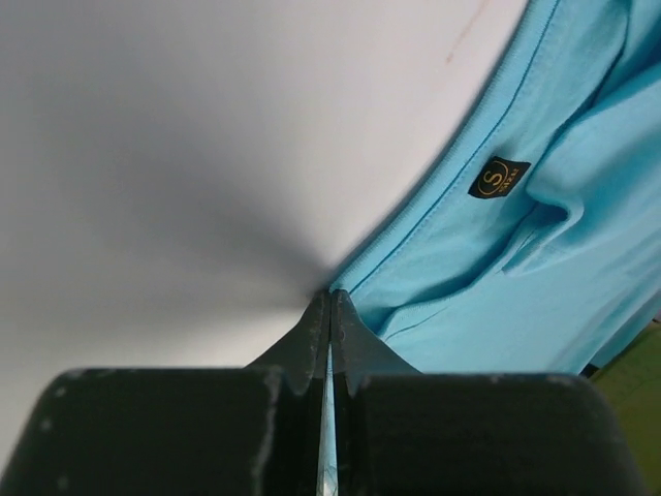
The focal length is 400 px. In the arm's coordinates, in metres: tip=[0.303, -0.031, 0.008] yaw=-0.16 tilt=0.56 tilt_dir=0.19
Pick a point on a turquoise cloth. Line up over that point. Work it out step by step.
Turquoise cloth: at (527, 252)
Where the gripper would land: (328, 299)
Error right in the image ~ 0.106 m
Error up in the image ~ -0.018 m (measured in the arm's xy plane; from this camera angle, the point appears above the landing spot)
Image right, in the arm's axes = (cos(yaw), sin(yaw)) = (cos(-0.16), sin(-0.16)) = (0.987, -0.159)
Image up, in the arm's axes = (-sin(yaw), cos(yaw)) = (0.159, 0.987)
Move = error right * image right + error up * image up = 0.106 * (0.987, -0.159) + (-0.018) * (0.159, 0.987) = (0.102, -0.035) m
Target = tip + move = (0.303, -0.031) + (0.102, -0.035) = (0.405, -0.066) m
Distance to move = sqrt(0.102**2 + (-0.035)**2) = 0.108 m
Already lined up (within 0.02 m)? 0.108 >= 0.02, so no
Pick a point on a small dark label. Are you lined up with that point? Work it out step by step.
Small dark label: at (499, 176)
Where the gripper would land: (328, 299)
Error right in the image ~ 0.072 m
Error up in the image ~ 0.032 m
Image right, in the arm's axes = (cos(yaw), sin(yaw)) = (cos(-0.16), sin(-0.16)) = (0.987, -0.159)
Image up, in the arm's axes = (-sin(yaw), cos(yaw)) = (0.159, 0.987)
Move = error right * image right + error up * image up = 0.072 * (0.987, -0.159) + 0.032 * (0.159, 0.987) = (0.076, 0.020) m
Target = tip + move = (0.303, -0.031) + (0.076, 0.020) = (0.379, -0.011) m
Distance to move = sqrt(0.076**2 + 0.020**2) = 0.079 m
Lined up (within 0.02 m)? 0.079 >= 0.02, so no
